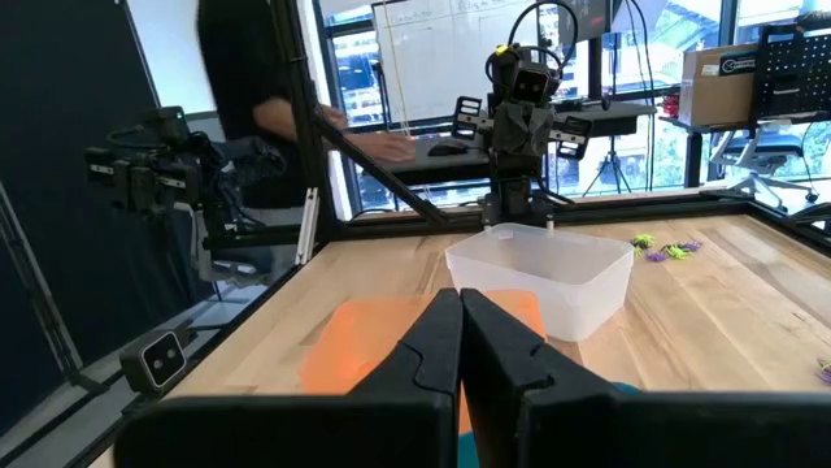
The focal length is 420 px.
Operator: What side-to-side motion aligns the claw with the orange bin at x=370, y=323 (meters)? A rough figure will do.
Robot: Approximately 0.06 meters left.
Operator: would 0.2 meters of forward travel leave the gripper short of the orange bin
Robot: Yep.
Operator: In the wrist-mounted camera's picture, how far above or below the tool's aim does the orange bin appear (meters)? A rough figure will do.
Robot: Roughly 0.17 meters down.
